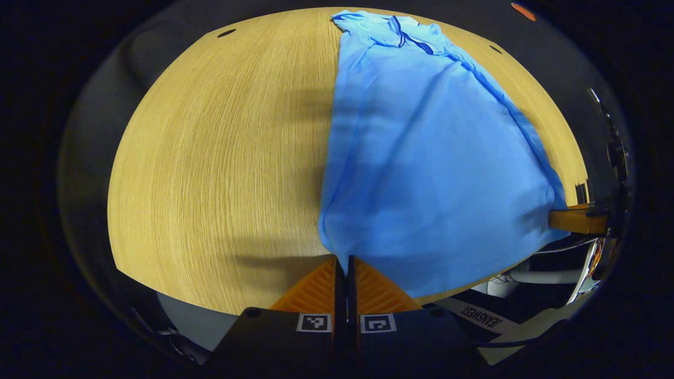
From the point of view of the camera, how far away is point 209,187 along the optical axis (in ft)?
0.54

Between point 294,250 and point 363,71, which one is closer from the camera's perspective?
point 294,250

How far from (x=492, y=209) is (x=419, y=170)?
0.369 feet

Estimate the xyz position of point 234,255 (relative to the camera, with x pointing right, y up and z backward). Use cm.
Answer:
(-9.4, -6.9, -14.8)

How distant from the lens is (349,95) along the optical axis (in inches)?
7.45

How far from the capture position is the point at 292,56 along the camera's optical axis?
0.20 m

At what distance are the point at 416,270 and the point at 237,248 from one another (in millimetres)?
165

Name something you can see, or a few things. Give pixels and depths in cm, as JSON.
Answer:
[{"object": "light blue shirt", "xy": [430, 163], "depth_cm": 17.5}, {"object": "wooden table", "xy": [221, 163], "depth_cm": 16.9}]

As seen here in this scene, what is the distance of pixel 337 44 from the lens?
0.707 feet

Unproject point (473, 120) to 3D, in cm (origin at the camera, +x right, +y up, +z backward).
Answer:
(18.4, 10.5, -19.5)

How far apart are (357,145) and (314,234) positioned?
99 mm

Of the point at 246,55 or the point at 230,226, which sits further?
the point at 246,55

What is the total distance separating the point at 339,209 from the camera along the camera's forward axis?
0.514ft

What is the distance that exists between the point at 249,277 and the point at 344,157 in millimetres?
154

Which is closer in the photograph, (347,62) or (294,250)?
(294,250)

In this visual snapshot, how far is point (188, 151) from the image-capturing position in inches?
6.64

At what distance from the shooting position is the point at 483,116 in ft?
0.65

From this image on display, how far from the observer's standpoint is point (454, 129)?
7.43 inches
